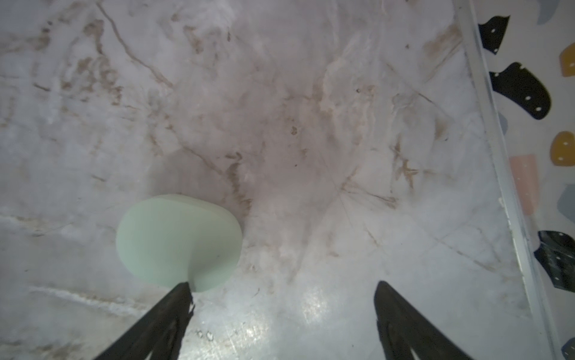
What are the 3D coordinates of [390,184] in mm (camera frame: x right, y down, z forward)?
(70, 4, 131)

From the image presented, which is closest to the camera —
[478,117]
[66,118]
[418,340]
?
[418,340]

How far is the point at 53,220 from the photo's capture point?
11.6 cm

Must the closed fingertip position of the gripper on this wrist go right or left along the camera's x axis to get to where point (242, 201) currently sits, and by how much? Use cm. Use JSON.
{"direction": "left", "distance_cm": 2.4}

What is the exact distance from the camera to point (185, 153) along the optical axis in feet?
0.39

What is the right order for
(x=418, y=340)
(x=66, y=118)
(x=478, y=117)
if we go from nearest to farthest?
(x=418, y=340) < (x=66, y=118) < (x=478, y=117)

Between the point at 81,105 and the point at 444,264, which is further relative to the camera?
the point at 444,264

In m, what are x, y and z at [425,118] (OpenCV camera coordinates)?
(0.093, -0.037, 0.131)

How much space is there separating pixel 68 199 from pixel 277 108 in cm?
13.2

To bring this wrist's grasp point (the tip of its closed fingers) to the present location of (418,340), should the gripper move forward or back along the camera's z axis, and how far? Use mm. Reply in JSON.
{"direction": "back", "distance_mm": 30}

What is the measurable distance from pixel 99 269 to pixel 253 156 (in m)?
0.11

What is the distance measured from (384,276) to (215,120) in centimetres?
14.5

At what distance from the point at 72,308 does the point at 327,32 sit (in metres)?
0.22

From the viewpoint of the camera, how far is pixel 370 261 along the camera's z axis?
5.23 inches

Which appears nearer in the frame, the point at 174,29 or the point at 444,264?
the point at 174,29

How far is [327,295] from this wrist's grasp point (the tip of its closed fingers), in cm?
5.2

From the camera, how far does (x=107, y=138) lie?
4.56 inches

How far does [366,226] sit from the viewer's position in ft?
0.43

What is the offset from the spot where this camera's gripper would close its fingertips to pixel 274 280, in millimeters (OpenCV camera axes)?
(-5, 10, 34)

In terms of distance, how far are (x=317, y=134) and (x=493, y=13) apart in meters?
0.19

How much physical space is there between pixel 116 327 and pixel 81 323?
0.02 metres

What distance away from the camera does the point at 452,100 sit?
0.13 metres

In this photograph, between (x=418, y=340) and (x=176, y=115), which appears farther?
(x=176, y=115)

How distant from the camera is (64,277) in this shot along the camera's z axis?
11.8 centimetres

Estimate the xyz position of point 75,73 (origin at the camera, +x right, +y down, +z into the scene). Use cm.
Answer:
(-11.7, -5.5, 11.3)

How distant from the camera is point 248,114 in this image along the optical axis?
121mm

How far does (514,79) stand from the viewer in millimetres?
170
